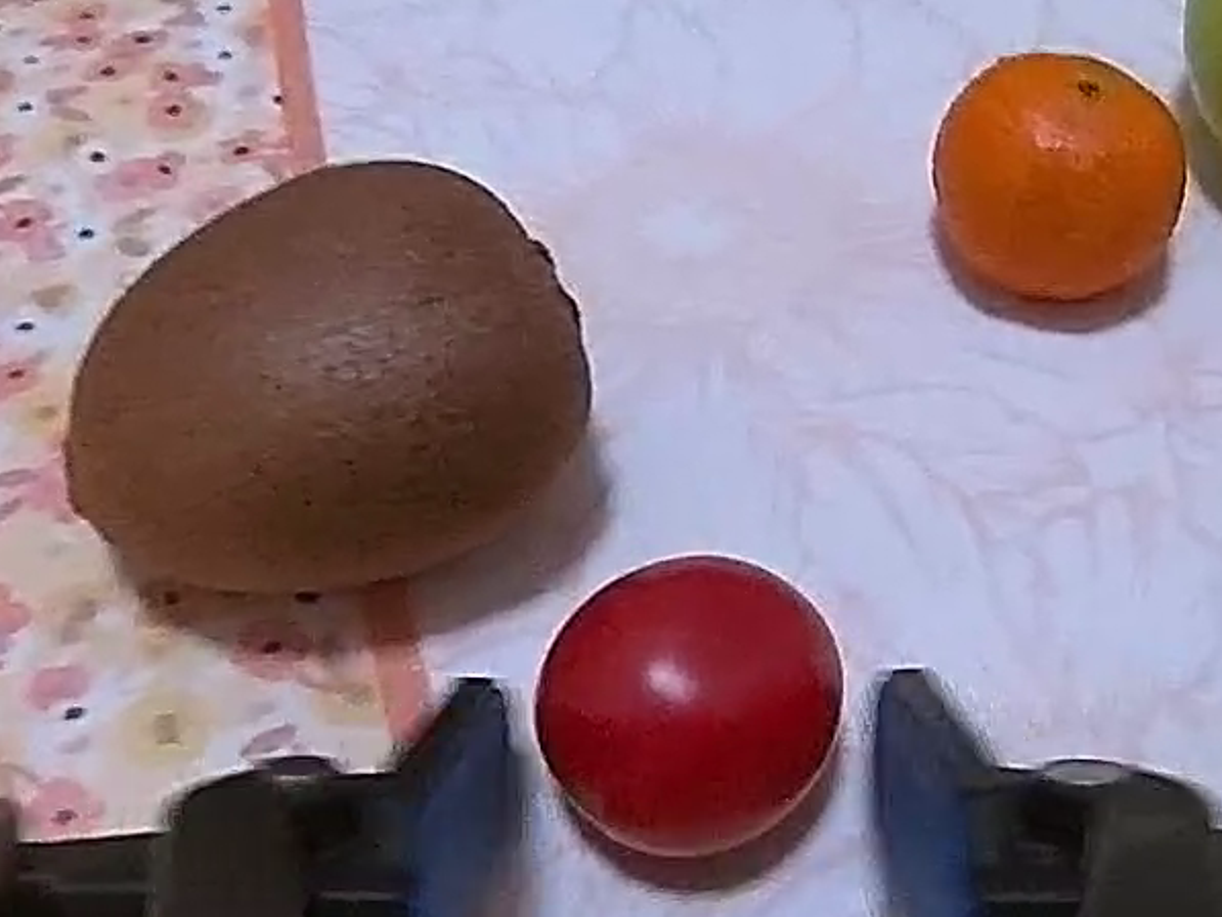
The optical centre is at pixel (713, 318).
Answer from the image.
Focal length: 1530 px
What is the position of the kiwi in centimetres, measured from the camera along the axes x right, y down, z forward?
[-3.8, 0.1, 16.4]

